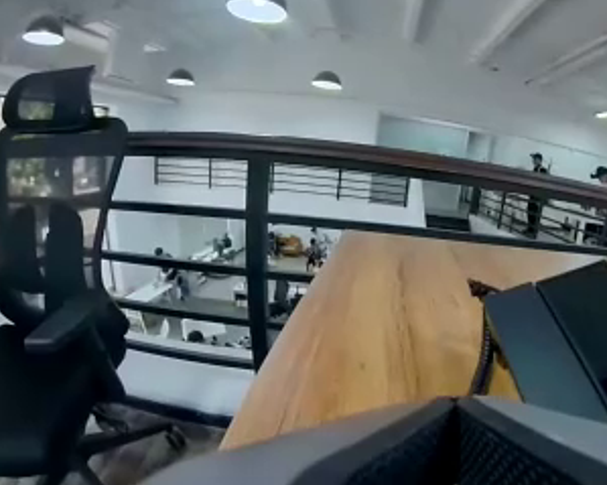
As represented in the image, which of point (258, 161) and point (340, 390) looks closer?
point (340, 390)

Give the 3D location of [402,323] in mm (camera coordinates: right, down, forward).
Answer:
(115, 101, 356)

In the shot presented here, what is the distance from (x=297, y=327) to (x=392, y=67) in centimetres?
579.1

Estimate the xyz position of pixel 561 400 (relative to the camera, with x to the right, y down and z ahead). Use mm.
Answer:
(147, 104, 130)

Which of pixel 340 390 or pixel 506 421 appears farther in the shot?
pixel 340 390

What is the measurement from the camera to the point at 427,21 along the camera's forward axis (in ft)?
13.268

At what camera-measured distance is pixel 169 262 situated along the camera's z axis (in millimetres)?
1104

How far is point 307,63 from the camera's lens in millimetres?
5383

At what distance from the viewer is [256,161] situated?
0.934 metres

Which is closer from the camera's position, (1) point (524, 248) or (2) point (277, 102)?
(1) point (524, 248)

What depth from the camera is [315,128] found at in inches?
221.56

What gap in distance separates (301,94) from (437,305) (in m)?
6.019

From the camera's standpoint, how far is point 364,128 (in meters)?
5.365

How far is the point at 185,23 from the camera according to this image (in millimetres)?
4979

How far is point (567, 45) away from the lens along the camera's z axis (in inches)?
111.58

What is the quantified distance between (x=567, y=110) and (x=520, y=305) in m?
6.130

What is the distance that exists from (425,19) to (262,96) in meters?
3.237

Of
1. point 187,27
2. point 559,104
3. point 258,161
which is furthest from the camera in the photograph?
point 187,27

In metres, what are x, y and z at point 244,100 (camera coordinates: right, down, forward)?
(-1.245, -2.653, 5.921)

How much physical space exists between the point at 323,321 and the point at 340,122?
18.436 feet

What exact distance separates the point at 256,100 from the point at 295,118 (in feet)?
2.821

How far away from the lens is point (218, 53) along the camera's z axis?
5.597 m

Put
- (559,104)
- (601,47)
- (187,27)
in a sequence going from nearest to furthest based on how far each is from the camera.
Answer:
(601,47)
(559,104)
(187,27)
